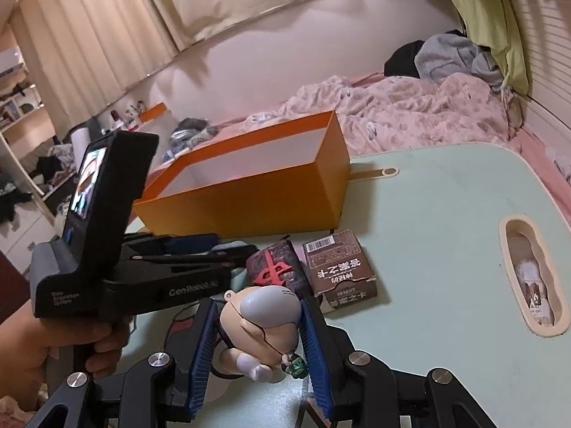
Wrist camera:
the brown card box seen at (340, 270) how wide
Answer: About 4.0 cm across.
Which of these two is further from the camera: the orange box seen at (274, 179), the brown card box seen at (340, 270)?
Answer: The orange box is further.
